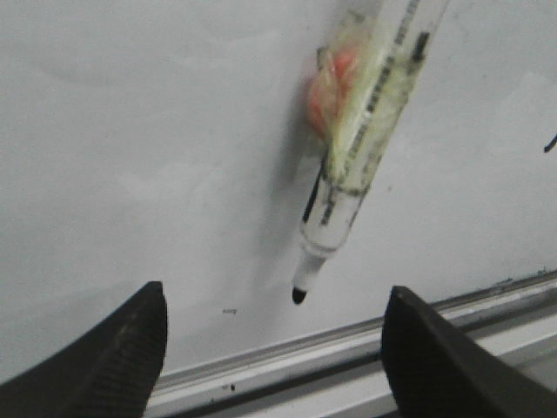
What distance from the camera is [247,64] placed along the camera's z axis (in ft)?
0.385

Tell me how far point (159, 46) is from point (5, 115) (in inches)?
1.56

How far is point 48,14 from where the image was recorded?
0.316 ft

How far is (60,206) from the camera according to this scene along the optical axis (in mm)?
117

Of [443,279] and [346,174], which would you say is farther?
[443,279]

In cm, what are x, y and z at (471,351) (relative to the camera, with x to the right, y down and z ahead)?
(3.7, 3.0, 8.3)

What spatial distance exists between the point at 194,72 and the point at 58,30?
0.032m

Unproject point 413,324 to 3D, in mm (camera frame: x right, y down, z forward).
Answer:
(30, 29, 95)

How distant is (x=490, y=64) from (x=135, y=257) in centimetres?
13.5

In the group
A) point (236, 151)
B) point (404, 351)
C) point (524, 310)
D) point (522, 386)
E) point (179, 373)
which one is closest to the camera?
point (522, 386)

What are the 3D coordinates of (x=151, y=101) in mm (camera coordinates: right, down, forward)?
(-33, -24, 113)

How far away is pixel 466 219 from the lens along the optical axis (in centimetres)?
18.6

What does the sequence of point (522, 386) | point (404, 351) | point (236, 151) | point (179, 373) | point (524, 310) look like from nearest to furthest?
point (522, 386), point (404, 351), point (236, 151), point (179, 373), point (524, 310)

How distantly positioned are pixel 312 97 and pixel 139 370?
0.082m

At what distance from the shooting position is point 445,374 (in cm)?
8.1

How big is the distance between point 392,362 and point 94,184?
0.298 ft

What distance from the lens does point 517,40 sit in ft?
0.491

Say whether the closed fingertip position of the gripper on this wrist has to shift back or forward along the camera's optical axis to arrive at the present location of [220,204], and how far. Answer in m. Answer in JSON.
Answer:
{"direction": "forward", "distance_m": 0.019}

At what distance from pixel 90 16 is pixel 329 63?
0.198 feet

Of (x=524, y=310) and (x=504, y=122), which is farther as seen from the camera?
(x=524, y=310)

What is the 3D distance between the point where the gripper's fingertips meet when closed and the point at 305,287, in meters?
0.023

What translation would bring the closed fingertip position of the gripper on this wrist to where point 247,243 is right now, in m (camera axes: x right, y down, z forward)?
(-0.010, -0.015, 0.030)

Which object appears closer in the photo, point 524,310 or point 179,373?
point 179,373

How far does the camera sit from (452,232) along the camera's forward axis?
0.187 meters

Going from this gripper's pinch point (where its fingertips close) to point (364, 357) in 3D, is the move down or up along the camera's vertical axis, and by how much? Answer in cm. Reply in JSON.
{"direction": "down", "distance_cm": 4.6}

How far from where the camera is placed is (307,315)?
17.7 cm

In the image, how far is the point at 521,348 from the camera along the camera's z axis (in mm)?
261
